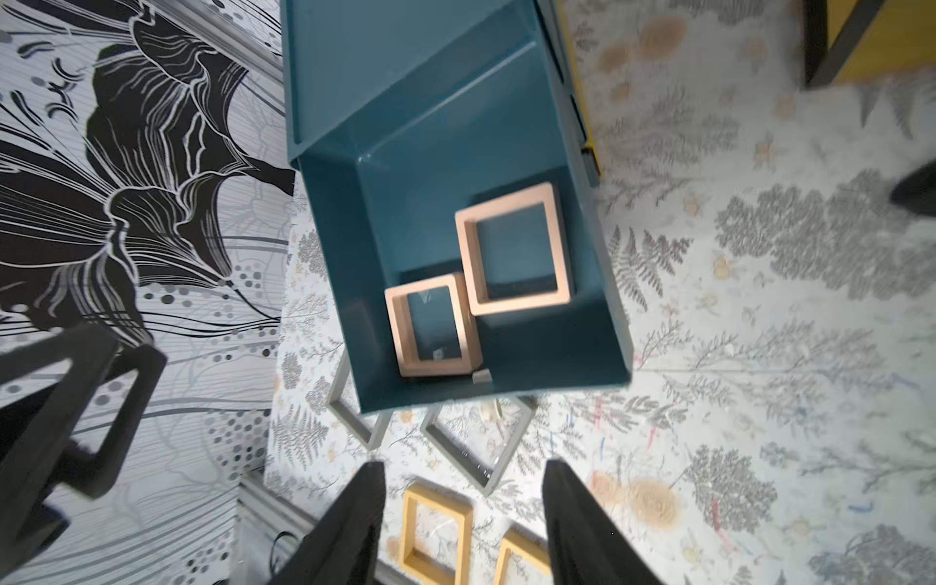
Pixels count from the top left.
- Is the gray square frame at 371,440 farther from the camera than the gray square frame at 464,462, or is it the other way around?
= gray square frame at 371,440
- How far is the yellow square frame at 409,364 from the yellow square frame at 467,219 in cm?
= 12.1
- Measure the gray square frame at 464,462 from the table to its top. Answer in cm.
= 2.0
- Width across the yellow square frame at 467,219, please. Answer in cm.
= 7.1
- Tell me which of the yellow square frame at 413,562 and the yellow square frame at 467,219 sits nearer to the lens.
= yellow square frame at 467,219
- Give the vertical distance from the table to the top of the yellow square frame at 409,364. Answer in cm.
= 15.2
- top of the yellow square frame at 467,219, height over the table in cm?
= 16.5
